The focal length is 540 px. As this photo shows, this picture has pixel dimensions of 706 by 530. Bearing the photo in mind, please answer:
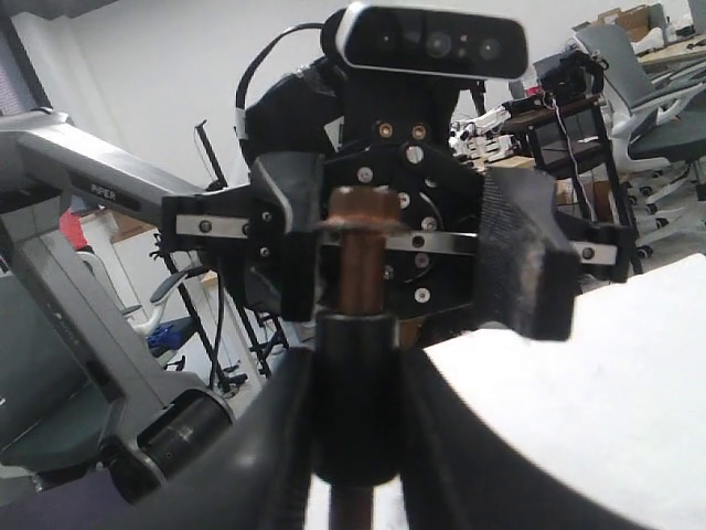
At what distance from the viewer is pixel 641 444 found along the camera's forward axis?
0.47 metres

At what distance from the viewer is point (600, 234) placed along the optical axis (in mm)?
200

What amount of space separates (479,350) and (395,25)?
1.926 feet

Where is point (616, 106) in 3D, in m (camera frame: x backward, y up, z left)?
(-2.323, 0.567, -1.116)

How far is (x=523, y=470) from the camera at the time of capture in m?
0.07

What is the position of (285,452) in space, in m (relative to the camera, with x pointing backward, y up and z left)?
(-0.079, -0.031, 0.010)

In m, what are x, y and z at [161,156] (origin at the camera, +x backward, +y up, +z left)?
(-4.536, 0.697, 1.605)

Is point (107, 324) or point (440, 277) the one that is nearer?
point (440, 277)

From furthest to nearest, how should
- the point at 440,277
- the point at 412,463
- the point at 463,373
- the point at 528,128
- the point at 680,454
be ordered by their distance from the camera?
the point at 528,128
the point at 463,373
the point at 680,454
the point at 440,277
the point at 412,463

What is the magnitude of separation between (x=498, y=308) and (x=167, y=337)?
2.70 meters

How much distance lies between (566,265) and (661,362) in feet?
1.69

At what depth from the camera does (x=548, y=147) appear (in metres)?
2.11

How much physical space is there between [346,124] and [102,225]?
13.346 feet

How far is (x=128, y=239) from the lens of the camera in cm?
389.8

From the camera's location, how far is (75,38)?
14.405ft

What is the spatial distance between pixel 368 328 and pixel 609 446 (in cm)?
46.7

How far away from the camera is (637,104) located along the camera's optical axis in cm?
231.7

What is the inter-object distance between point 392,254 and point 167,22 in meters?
4.65

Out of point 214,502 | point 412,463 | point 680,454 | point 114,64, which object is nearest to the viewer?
point 214,502

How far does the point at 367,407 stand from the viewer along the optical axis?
0.10 m

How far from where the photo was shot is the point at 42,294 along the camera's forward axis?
1.478 feet

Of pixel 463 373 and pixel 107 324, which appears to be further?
pixel 463 373

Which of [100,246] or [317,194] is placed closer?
[317,194]
